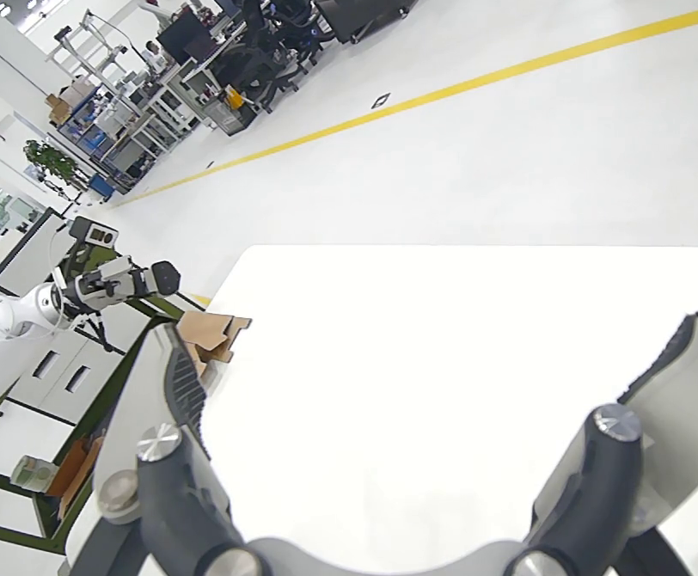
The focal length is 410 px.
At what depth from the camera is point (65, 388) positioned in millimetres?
1533

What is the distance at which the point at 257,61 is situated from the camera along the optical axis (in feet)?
8.827

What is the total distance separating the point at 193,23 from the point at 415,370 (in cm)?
303.6

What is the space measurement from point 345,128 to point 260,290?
175.9cm

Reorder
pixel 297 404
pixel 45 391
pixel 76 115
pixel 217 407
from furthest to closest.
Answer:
pixel 76 115 → pixel 45 391 → pixel 217 407 → pixel 297 404

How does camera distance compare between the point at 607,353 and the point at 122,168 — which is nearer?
the point at 607,353

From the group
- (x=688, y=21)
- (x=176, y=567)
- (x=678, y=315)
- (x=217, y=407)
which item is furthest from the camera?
(x=688, y=21)

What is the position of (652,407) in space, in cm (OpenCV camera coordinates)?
(5.7, 2.2, 6.8)

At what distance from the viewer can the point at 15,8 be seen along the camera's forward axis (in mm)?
4080

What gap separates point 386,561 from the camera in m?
0.314

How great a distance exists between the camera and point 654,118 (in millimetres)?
1053

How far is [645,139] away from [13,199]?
5.465 m

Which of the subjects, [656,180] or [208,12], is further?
[208,12]

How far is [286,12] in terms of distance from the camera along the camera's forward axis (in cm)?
266.7

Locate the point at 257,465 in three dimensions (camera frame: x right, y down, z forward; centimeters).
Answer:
(-10.4, 20.0, 47.6)

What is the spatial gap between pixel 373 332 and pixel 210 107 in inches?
112.69

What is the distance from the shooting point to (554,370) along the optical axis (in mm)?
302

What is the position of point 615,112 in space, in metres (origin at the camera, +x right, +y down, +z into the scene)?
(0.819, -0.555, 1.150)

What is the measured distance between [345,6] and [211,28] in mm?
1012

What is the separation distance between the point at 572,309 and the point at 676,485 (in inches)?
11.17

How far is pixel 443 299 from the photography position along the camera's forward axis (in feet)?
1.400

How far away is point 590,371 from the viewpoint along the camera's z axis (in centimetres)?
28.2

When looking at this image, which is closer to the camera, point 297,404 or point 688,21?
point 297,404
